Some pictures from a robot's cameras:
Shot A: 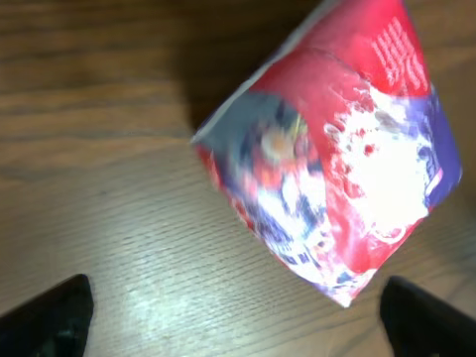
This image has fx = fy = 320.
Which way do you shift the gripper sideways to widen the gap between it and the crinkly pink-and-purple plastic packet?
left
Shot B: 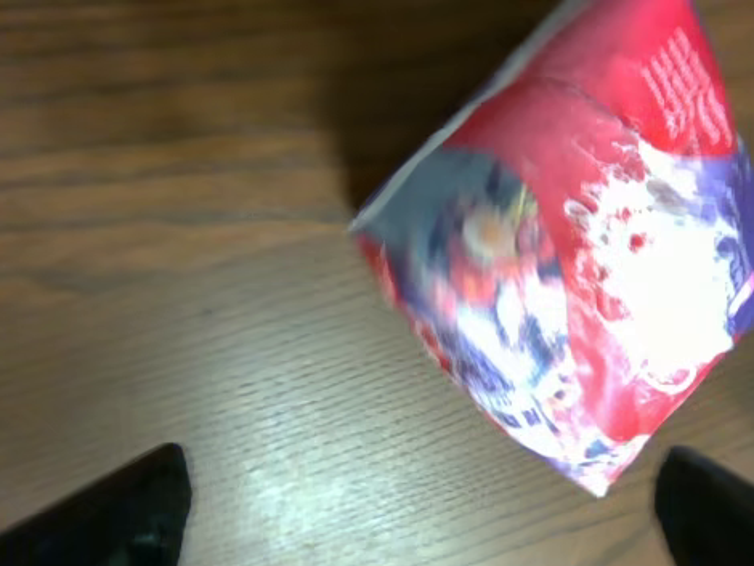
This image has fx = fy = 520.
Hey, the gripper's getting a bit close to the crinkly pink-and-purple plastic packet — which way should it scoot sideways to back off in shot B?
left
